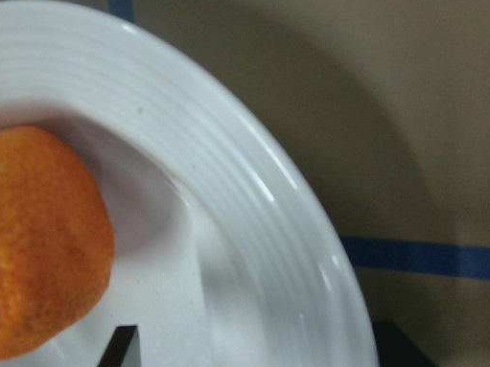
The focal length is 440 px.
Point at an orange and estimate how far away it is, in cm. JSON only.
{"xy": [11, 233], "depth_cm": 12.3}
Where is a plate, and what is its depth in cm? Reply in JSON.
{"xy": [233, 279], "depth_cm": 14.5}
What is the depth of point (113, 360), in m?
0.12
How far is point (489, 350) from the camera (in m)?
0.13
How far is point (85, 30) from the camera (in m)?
0.13
